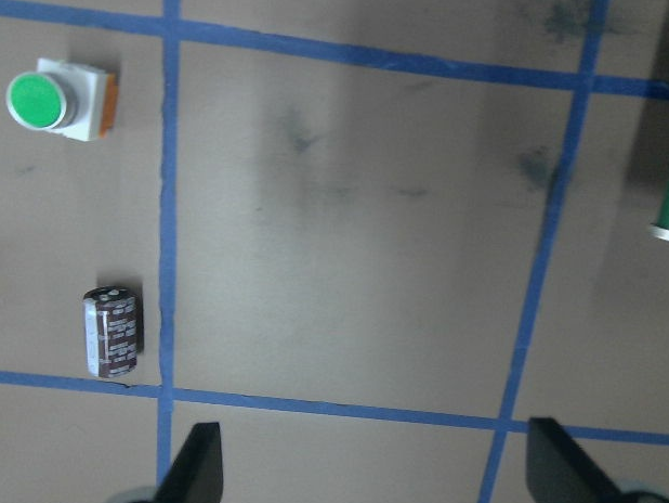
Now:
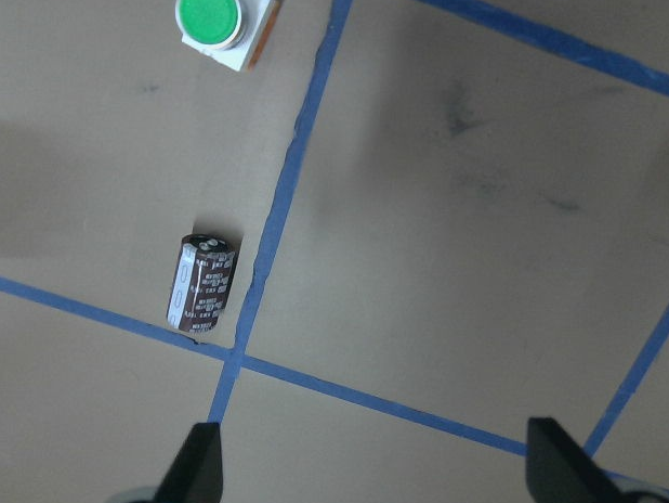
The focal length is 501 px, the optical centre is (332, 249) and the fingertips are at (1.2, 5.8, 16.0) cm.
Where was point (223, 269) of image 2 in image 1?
[125, 314]
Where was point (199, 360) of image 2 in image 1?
[135, 402]
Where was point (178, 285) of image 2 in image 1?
[88, 337]
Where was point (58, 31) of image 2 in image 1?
out of view
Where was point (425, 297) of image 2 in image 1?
[319, 300]
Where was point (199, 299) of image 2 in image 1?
[110, 346]
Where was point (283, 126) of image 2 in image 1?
[149, 178]
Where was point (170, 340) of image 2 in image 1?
[103, 390]
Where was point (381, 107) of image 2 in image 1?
[230, 143]
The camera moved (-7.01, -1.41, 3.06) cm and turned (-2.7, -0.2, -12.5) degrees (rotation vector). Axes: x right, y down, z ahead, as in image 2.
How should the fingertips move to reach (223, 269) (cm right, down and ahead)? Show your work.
Match in image 1: (125, 314)
Lens distortion: small
With the camera's turn undone = (125, 314) rotated by (2.7, 0.2, 12.5) degrees = (121, 244)
Parallax in x = 121 - 223 = -102 px
Pixels from centre = 121 - 332 = -211 px
Depth = (focal length * move right - pixels from centre * move ahead) / parallax = (501 * (-7.01) - (-211) * 3.06) / (-102) = (-3512.01 - (-645.66)) / (-102) = -2866.35 / (-102) = 28.1 cm
Right of the camera = (x - centre x) * depth / focal length = (223 - 332) * 28.1 / 501 = -6.1 cm
Down from the camera = (y - centre y) * depth / focal length = (269 - 249) * 28.1 / 501 = 1.1 cm
Offset = (right, down, depth) - fingertips = (-6.1, 1.1, 28.1) - (1.2, 5.8, 16.0) = (-7.3, -4.7, 12.1) cm
Is that point where the fingertips would close? no
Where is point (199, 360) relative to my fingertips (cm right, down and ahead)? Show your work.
Match in image 1: (135, 402)
Lens distortion: small
With the camera's turn undone = (135, 402) rotated by (2.7, 0.2, 12.5) degrees = (114, 331)
Parallax in x = 114 - 199 = -85 px
Pixels from centre = 114 - 332 = -218 px
Depth = (focal length * move right - pixels from centre * move ahead) / parallax = (501 * (-7.01) - (-218) * 3.06) / (-85) = (-3512.01 - (-667.08)) / (-85) = -2844.93 / (-85) = 33.5 cm
Right of the camera = (x - centre x) * depth / focal length = (199 - 332) * 33.5 / 501 = -8.9 cm
Down from the camera = (y - centre y) * depth / focal length = (360 - 249) * 33.5 / 501 = 7.4 cm
Offset = (right, down, depth) - fingertips = (-8.9, 7.4, 33.5) - (1.2, 5.8, 16.0) = (-10.1, 1.6, 17.5) cm
Is that point where the fingertips would close? no
